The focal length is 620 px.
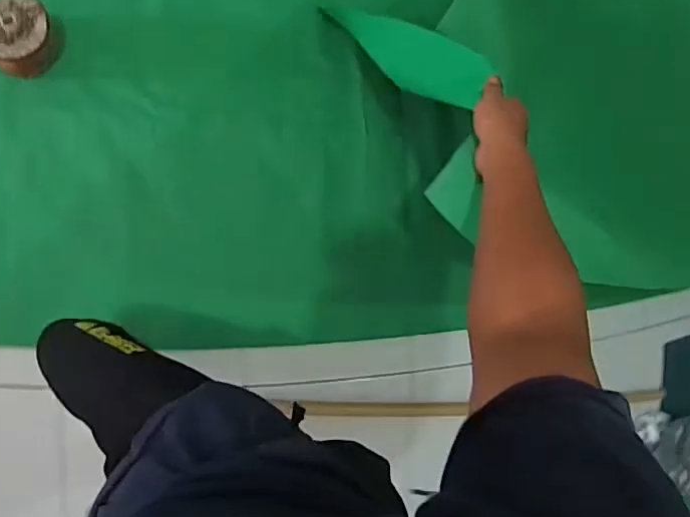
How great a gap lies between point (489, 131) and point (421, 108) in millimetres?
935

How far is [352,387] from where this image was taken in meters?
1.225

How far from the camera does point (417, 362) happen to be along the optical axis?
1.413 m

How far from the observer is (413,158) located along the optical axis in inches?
57.59

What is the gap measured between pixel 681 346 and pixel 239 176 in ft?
4.352

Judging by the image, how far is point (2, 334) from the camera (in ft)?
3.691

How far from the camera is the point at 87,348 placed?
2.257 feet

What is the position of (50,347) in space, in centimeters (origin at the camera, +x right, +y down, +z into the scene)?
(-37.3, 12.8, 73.4)

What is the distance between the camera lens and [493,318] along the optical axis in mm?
422

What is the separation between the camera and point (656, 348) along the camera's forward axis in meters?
1.671

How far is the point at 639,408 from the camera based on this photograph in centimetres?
167.5

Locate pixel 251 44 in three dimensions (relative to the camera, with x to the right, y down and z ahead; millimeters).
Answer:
(-200, -472, 1294)

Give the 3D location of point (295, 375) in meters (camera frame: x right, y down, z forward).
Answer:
(-0.095, 0.242, 1.256)

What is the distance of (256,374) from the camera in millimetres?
1249

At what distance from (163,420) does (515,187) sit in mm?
376
